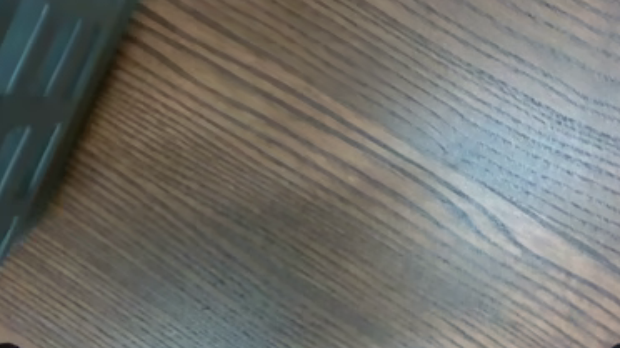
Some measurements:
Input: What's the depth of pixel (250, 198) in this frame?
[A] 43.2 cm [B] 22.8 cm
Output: B
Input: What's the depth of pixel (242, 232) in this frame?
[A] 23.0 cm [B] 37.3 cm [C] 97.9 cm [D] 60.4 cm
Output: A
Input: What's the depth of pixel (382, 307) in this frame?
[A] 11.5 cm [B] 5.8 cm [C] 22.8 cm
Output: C
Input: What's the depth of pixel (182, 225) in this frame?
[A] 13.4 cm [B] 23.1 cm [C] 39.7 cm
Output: B
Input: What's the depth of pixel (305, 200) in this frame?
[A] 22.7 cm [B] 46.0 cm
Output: A
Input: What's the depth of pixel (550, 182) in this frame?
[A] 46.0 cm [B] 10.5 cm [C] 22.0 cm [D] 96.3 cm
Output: C
